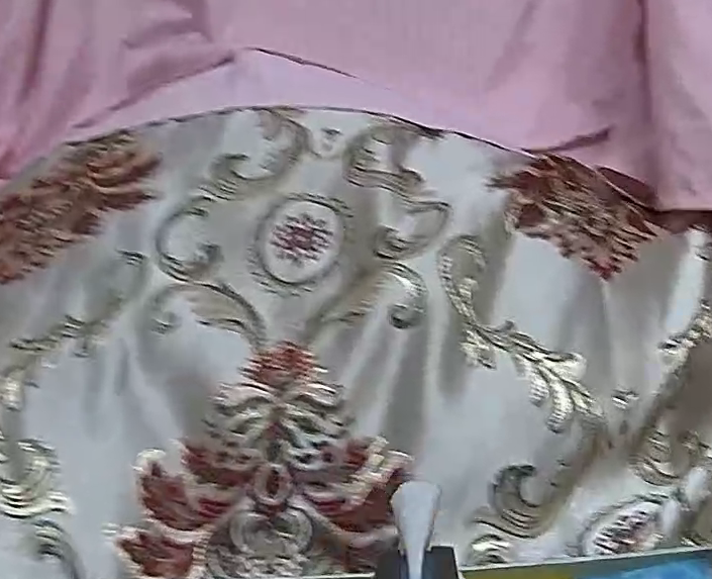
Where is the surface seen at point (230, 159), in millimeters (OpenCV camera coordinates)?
(-89, -94, 526)

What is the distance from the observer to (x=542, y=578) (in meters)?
0.318

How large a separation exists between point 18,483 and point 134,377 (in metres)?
0.091

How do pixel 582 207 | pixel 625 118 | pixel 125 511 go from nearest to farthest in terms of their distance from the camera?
pixel 125 511 < pixel 582 207 < pixel 625 118

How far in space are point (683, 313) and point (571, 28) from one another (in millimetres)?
436

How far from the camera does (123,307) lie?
0.436 meters

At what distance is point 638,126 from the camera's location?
62.5 centimetres

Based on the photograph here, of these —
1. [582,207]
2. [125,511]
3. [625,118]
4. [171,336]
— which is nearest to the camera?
[125,511]

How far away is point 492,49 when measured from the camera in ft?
2.489

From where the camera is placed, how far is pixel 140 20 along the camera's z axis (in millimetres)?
822

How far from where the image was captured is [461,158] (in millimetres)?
522

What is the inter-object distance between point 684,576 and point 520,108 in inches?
21.51

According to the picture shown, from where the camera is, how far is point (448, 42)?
0.765 meters

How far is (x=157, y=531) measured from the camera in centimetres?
38.4

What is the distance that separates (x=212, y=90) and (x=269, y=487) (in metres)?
0.351

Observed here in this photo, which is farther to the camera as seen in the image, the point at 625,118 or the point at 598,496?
the point at 625,118

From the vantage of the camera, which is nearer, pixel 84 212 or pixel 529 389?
pixel 529 389

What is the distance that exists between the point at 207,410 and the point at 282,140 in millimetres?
220

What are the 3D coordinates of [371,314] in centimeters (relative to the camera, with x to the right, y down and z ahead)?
(0.8, 1.4, 41.5)

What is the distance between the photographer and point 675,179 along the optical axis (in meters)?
0.511

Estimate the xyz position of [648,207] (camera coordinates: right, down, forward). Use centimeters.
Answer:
(21.1, -6.3, 51.5)

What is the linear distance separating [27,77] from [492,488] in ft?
2.390

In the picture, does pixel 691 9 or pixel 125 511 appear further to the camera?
pixel 691 9
